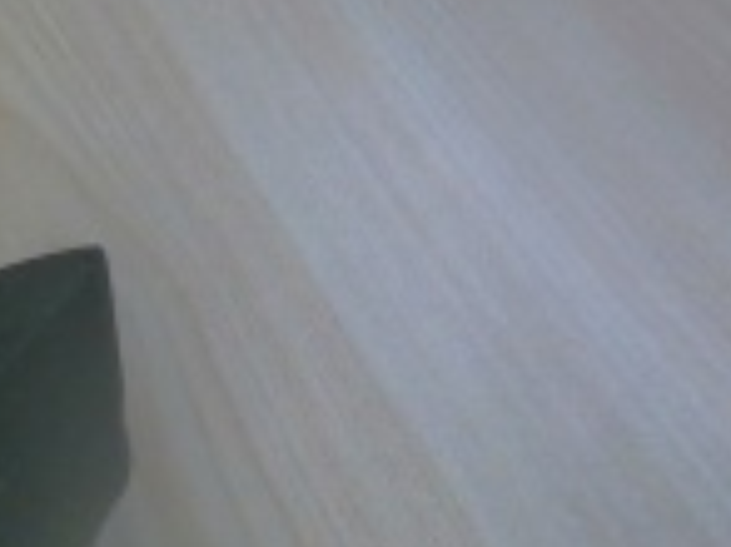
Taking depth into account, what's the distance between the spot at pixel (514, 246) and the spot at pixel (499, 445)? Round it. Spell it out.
three centimetres
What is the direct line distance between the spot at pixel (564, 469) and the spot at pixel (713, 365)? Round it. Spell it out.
three centimetres
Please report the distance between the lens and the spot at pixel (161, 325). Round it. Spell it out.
nineteen centimetres
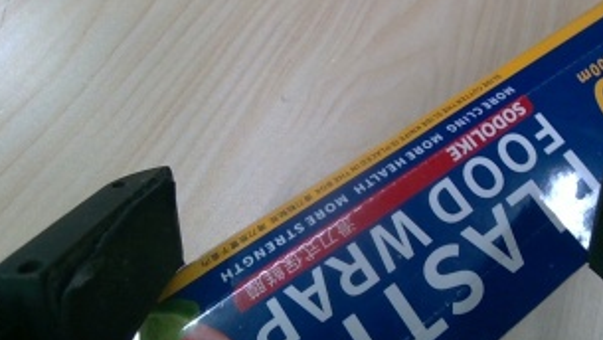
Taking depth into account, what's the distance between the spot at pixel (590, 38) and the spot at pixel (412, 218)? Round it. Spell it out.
seven centimetres
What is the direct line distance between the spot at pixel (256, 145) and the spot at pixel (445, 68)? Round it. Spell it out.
eight centimetres
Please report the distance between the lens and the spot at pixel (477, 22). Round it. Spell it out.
eighteen centimetres
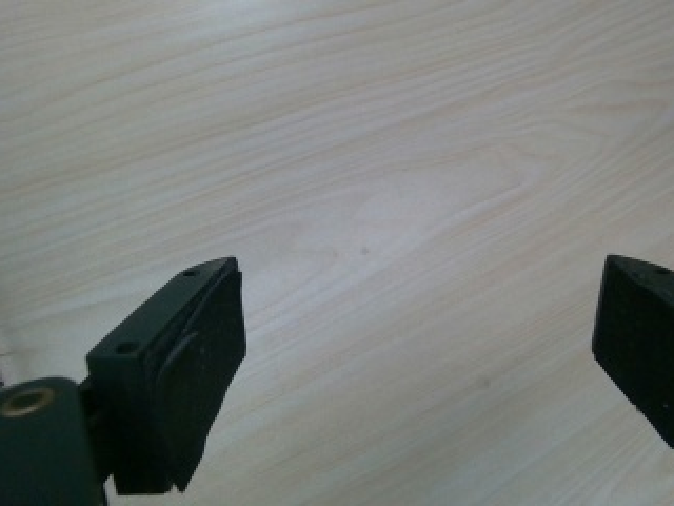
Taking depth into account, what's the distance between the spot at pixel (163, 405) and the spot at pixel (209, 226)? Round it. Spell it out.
sixteen centimetres
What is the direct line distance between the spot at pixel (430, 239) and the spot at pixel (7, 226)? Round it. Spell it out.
nineteen centimetres
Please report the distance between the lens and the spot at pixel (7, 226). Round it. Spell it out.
twenty-one centimetres
